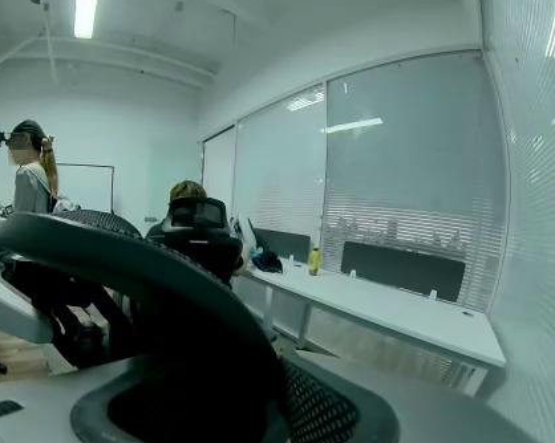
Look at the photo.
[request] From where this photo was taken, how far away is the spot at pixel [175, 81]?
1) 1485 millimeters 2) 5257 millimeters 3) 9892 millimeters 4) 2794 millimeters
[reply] 4) 2794 millimeters
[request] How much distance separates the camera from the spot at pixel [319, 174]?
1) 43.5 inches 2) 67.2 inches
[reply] 2) 67.2 inches
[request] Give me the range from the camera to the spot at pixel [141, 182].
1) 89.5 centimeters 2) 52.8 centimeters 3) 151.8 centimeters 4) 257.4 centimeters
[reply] 4) 257.4 centimeters
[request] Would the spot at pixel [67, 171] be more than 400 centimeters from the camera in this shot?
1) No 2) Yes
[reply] 1) No
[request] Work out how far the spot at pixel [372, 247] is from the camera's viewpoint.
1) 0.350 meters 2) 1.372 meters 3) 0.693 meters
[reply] 2) 1.372 meters
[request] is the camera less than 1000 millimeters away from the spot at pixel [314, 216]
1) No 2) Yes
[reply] 1) No
